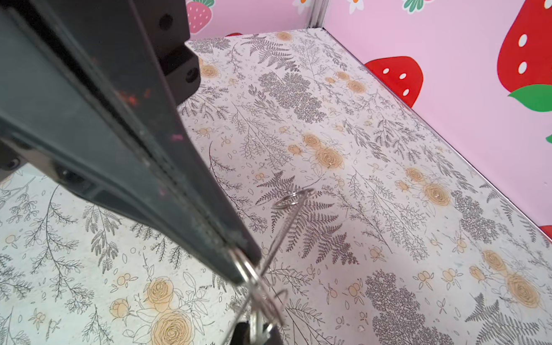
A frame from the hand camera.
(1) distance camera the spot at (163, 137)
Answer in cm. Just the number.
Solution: 6.5
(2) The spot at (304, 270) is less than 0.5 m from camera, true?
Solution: yes
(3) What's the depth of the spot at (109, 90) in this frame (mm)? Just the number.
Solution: 62
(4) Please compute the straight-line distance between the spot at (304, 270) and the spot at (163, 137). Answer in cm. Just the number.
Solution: 29.6
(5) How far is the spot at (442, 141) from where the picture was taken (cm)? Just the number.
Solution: 54.8
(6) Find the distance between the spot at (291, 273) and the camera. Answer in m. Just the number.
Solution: 0.325
